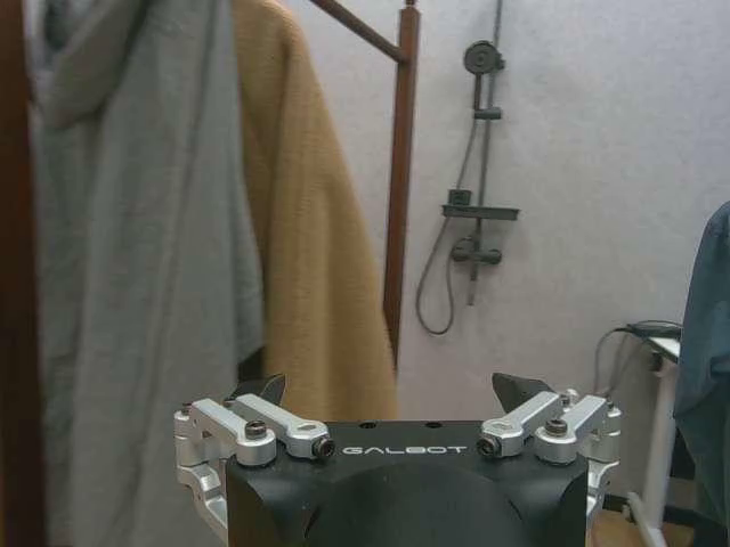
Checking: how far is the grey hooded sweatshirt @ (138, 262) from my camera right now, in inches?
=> 14.9 inches
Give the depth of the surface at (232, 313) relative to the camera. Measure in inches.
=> 13.2 inches
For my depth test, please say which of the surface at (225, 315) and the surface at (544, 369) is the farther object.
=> the surface at (544, 369)
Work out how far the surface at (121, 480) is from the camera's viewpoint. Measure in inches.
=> 14.8 inches
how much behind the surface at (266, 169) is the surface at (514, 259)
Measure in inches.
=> 53.3 inches
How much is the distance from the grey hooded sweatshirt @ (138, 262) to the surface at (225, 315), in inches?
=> 4.3 inches
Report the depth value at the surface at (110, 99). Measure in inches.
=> 14.8 inches
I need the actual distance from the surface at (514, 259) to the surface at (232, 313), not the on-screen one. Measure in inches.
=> 61.5 inches
